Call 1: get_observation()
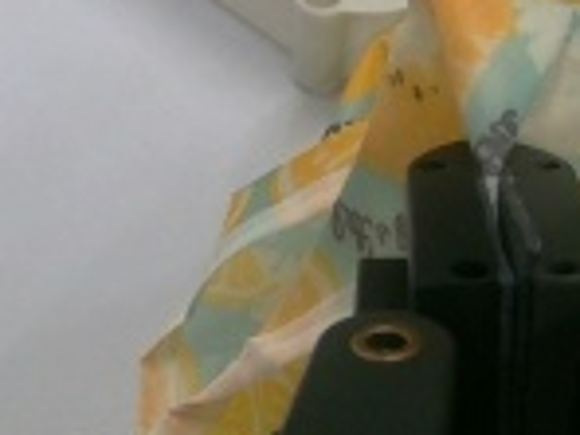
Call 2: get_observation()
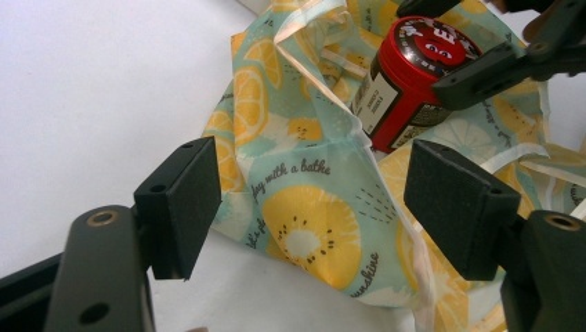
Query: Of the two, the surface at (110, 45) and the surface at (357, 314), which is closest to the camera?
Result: The surface at (357, 314).
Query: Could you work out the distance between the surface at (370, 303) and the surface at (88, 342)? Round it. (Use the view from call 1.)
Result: 16 centimetres.
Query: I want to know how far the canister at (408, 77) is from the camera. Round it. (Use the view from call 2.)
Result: 18 centimetres.
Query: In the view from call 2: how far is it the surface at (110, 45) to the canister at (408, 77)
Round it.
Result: 23 centimetres.
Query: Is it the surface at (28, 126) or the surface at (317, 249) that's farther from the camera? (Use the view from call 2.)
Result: The surface at (28, 126).
